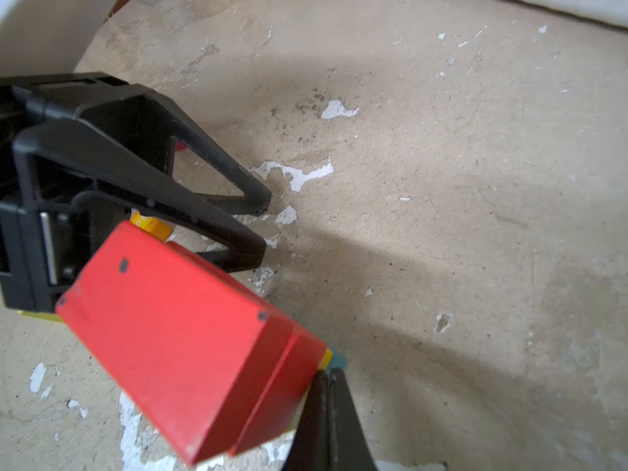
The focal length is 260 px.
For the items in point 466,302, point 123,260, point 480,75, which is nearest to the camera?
point 123,260

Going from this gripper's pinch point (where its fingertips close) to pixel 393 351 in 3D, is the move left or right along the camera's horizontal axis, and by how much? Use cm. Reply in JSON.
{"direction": "right", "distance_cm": 3.5}

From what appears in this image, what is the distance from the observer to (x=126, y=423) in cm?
15.2

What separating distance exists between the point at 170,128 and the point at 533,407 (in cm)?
20.7

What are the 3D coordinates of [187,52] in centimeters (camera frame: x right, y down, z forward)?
(-16.4, -22.4, 35.2)

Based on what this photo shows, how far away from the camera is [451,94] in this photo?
188 mm

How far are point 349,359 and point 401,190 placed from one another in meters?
0.098

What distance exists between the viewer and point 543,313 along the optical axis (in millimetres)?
115

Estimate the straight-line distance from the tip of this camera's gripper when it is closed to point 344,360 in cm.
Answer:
3.4

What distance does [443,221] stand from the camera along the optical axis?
148mm

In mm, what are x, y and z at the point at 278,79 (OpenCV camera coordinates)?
(-35, -144, 262)

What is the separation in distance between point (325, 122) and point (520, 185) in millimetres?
141

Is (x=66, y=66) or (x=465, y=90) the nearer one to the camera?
(x=66, y=66)

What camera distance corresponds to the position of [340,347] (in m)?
0.134

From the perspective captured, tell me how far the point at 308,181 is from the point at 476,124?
0.118 m

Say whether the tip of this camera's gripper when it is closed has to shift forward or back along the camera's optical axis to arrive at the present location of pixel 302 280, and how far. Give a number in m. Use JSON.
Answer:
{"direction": "forward", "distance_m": 0.063}

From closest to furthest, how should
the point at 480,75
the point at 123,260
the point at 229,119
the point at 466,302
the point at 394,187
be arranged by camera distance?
the point at 123,260, the point at 466,302, the point at 394,187, the point at 480,75, the point at 229,119

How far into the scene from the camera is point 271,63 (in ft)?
0.918

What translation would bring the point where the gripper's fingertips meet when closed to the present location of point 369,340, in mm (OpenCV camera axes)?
(25, -1, 37)

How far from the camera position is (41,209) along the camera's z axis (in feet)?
0.276

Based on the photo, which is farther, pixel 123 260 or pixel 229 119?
pixel 229 119

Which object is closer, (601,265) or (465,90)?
(601,265)

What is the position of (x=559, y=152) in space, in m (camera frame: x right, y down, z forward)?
(0.141, -0.045, 0.145)

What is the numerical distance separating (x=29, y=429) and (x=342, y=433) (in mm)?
215

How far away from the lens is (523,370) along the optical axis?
10.8cm

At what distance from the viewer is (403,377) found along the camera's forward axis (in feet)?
0.396

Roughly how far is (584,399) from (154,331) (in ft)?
0.503
